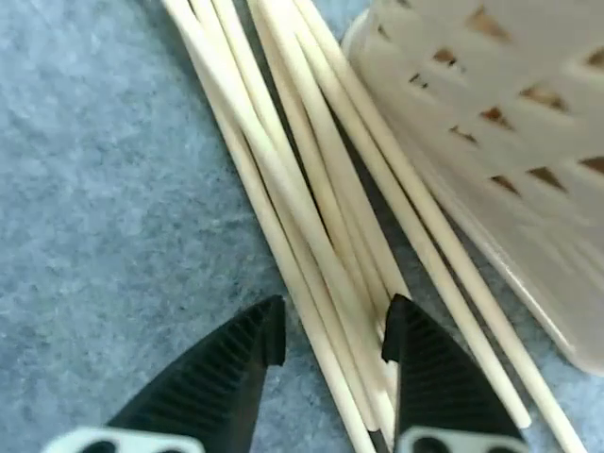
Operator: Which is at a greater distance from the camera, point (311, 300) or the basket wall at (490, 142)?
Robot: Point (311, 300).
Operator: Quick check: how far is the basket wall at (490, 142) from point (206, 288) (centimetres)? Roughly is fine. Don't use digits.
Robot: Nine centimetres.
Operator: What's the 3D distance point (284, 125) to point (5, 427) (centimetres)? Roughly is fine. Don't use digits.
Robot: Twelve centimetres.
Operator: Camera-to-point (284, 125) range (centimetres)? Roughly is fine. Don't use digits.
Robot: Thirteen centimetres.
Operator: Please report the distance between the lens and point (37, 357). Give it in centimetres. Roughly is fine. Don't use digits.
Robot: Twelve centimetres.
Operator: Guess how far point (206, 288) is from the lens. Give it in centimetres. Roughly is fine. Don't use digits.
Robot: Thirteen centimetres.
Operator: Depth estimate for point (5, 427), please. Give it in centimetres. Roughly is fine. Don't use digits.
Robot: Twelve centimetres.
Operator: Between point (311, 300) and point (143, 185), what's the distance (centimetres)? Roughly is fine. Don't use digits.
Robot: Six centimetres.
